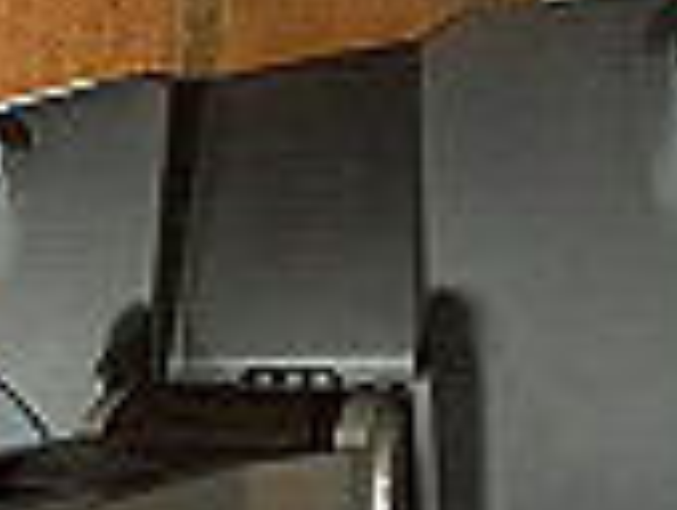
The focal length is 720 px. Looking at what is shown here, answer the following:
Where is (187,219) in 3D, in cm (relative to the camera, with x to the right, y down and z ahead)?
(-11.2, -2.6, 52.7)

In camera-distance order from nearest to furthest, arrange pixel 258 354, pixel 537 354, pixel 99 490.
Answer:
pixel 99 490 < pixel 537 354 < pixel 258 354

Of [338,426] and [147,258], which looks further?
[147,258]

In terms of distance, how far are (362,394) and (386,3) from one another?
0.53 metres

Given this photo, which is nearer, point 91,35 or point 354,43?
point 354,43

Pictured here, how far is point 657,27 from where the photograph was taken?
420 millimetres

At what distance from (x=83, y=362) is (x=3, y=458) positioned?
0.723 feet

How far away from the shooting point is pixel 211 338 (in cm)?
50.1

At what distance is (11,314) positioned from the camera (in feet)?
1.75

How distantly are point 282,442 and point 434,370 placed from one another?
99mm

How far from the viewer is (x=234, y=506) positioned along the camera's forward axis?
0.25 meters

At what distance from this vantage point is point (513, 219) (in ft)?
1.38

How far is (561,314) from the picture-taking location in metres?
0.40

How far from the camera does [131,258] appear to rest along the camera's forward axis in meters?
0.51

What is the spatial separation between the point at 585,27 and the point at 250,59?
1.505ft

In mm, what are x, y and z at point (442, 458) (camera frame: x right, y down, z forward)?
(54, 107, 378)

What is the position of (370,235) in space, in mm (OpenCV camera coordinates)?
(21, -13, 481)

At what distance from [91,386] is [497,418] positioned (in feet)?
0.90

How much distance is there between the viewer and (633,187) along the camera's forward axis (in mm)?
407

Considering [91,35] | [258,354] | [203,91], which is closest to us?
[258,354]

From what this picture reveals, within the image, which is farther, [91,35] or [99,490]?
[91,35]

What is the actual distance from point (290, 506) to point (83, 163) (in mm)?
359

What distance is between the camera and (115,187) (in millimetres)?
525
